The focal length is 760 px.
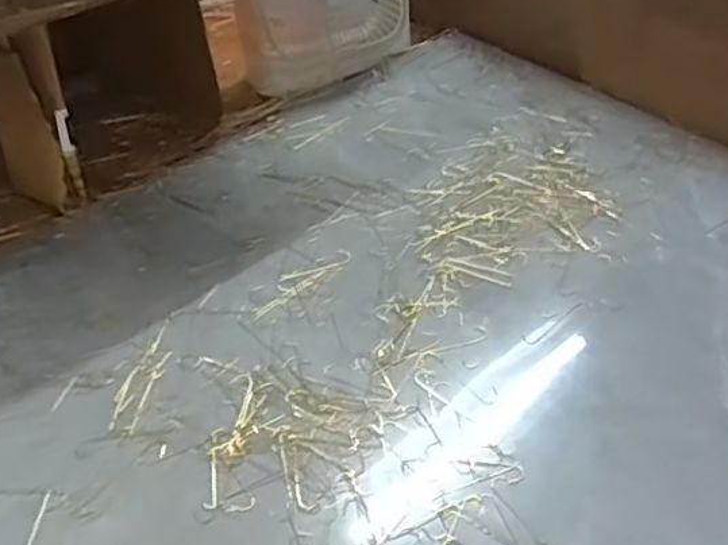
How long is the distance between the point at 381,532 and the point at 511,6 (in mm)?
659

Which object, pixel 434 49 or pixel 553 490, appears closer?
pixel 553 490

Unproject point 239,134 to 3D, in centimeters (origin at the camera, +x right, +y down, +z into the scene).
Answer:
(-11.7, -13.4, 77.4)

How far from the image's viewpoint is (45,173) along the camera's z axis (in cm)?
67.4

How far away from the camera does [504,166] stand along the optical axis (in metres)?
0.709

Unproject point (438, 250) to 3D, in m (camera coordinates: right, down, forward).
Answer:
(0.063, -0.017, 0.623)

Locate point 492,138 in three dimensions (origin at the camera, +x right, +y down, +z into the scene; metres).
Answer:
(0.129, -0.130, 0.742)

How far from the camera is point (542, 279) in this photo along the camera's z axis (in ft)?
1.945

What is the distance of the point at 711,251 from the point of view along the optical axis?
2.021 ft

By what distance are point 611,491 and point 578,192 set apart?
1.023 feet

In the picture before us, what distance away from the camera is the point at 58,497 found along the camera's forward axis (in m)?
0.475

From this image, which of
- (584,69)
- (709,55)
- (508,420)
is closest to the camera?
(508,420)

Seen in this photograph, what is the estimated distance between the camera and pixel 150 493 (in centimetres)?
47.1

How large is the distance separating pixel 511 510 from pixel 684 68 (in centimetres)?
56.8

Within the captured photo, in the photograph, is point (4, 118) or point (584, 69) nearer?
point (4, 118)

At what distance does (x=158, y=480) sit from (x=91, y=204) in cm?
30.9

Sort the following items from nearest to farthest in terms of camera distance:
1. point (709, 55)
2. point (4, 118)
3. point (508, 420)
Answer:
point (508, 420), point (4, 118), point (709, 55)

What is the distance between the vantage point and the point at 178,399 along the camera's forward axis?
52.2 centimetres

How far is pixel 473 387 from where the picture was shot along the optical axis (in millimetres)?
516

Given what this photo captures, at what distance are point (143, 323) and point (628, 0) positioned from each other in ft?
1.891

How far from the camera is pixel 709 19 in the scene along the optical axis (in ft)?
2.394

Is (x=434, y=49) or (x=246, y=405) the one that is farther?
(x=434, y=49)

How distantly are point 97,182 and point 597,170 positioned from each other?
461mm
